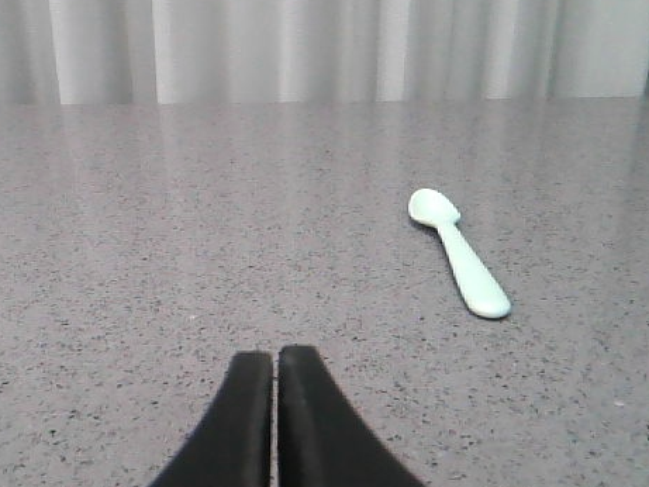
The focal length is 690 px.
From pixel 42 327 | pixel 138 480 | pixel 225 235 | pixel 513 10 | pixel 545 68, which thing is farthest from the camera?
pixel 545 68

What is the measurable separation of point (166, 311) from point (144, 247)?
8.7 cm

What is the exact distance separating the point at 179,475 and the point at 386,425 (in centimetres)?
22.3

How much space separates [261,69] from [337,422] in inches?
30.54

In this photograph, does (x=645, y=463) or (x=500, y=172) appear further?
(x=500, y=172)

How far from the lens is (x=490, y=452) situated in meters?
0.281

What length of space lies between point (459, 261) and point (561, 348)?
84 millimetres

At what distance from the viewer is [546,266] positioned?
0.428 meters

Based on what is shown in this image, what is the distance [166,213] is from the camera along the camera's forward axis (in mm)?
498

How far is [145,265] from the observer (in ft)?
1.378

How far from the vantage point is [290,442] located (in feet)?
0.316

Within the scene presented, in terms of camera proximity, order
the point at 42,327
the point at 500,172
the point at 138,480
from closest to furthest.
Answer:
the point at 138,480
the point at 42,327
the point at 500,172

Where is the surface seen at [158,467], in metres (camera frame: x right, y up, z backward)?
(-0.063, -0.086, -0.267)

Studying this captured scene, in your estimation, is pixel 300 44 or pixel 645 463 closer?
pixel 645 463

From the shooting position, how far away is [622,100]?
817 mm

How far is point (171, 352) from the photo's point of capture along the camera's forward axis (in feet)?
1.104

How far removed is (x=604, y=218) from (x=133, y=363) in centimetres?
33.6

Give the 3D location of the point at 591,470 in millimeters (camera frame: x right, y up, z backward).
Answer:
(99, -85, -275)

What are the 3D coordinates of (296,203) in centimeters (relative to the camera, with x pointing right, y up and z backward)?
(-2.1, 3.0, -51.6)

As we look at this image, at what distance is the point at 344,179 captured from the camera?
0.567 meters

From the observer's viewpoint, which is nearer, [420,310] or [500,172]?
[420,310]

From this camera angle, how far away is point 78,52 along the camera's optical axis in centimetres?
78.7

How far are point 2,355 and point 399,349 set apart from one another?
0.628 feet
